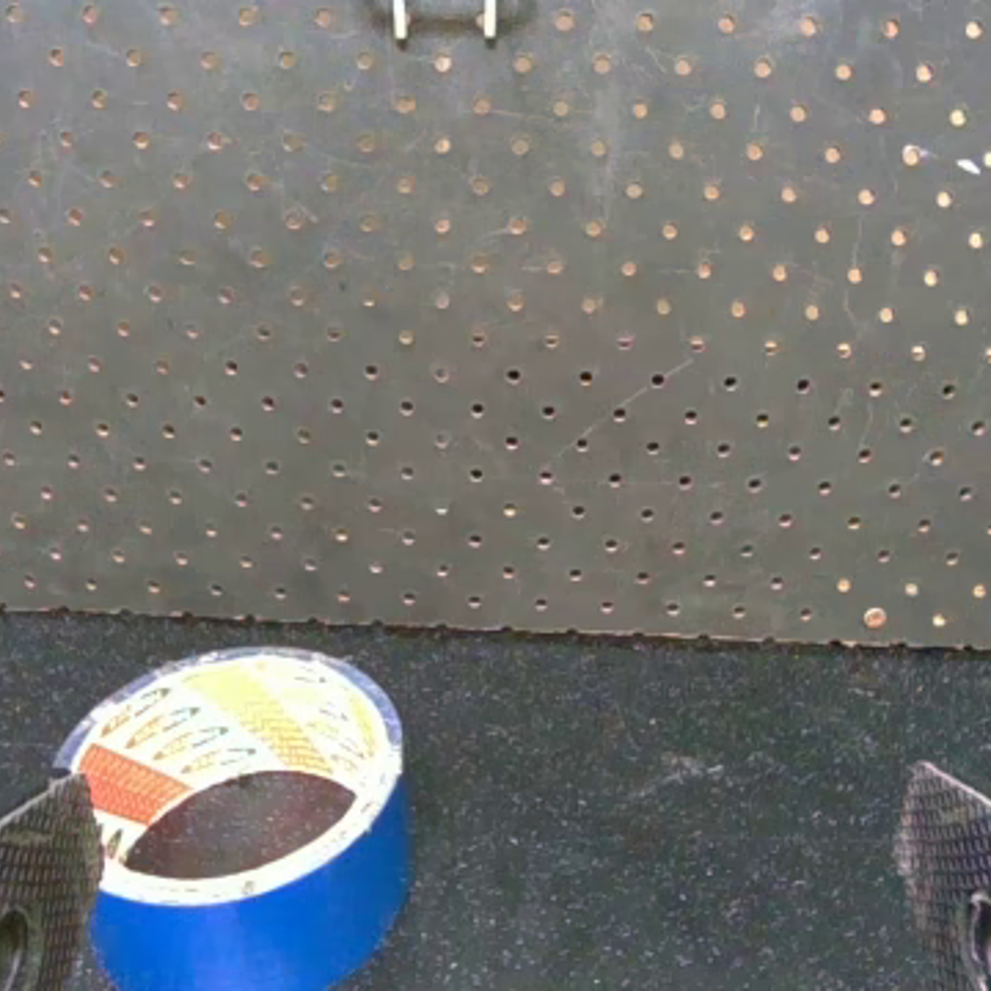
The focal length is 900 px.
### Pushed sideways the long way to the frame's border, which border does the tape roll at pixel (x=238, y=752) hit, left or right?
right

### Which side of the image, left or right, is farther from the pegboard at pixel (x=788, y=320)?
left

